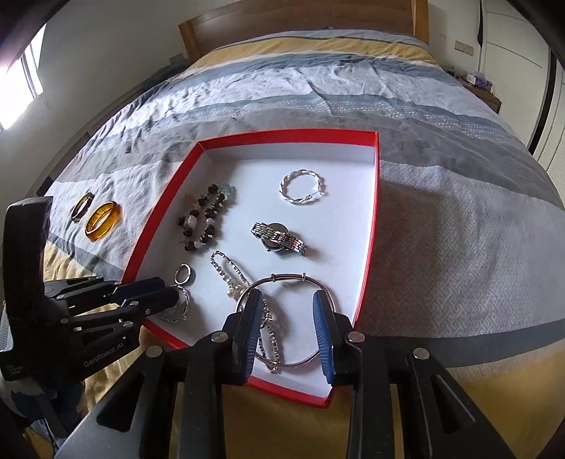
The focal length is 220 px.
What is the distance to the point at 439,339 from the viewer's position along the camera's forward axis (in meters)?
0.114

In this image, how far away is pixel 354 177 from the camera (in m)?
0.201

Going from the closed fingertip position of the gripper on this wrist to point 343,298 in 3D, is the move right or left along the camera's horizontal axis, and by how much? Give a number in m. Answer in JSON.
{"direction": "right", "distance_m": 0.039}

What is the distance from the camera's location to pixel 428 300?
131 mm

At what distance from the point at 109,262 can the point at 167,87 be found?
4.055ft

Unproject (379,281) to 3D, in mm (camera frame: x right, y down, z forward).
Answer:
(67, 30, 147)

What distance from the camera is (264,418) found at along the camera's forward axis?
107mm

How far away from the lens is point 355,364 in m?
0.064

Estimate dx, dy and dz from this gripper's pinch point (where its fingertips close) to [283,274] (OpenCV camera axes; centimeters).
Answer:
(-0.4, -1.1, 3.3)

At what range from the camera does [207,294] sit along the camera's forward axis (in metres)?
0.171

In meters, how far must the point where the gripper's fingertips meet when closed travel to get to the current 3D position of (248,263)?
0.061

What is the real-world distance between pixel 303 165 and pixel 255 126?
15.6 cm

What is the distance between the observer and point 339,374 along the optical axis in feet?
0.201

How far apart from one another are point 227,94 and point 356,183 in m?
0.511

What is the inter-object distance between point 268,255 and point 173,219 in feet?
0.394

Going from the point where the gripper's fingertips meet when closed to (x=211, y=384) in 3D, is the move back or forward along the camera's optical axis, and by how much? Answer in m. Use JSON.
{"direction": "back", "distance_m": 0.078}

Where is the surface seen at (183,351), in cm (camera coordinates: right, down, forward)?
(-3.9, 4.2, 6.7)

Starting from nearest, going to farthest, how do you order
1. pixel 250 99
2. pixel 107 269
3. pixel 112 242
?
pixel 107 269, pixel 112 242, pixel 250 99

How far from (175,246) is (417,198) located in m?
0.246

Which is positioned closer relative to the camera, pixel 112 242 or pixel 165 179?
pixel 112 242

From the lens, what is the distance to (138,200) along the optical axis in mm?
261

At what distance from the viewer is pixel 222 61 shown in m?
0.905

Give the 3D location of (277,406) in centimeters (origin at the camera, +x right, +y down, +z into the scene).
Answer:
(-0.6, 10.8, 11.1)

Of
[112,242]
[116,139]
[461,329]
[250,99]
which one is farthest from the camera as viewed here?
[116,139]

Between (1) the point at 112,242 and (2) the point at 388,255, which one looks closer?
(2) the point at 388,255

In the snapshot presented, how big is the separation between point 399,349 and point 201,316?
149 millimetres
